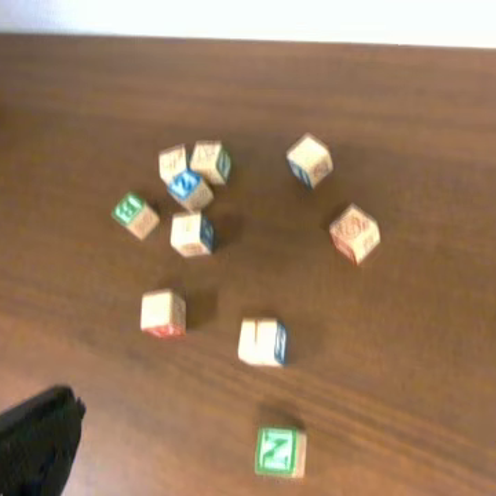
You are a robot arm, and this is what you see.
The separation between the fingertips and the plain cream cube seen at 356,234 measures thirty centimetres.
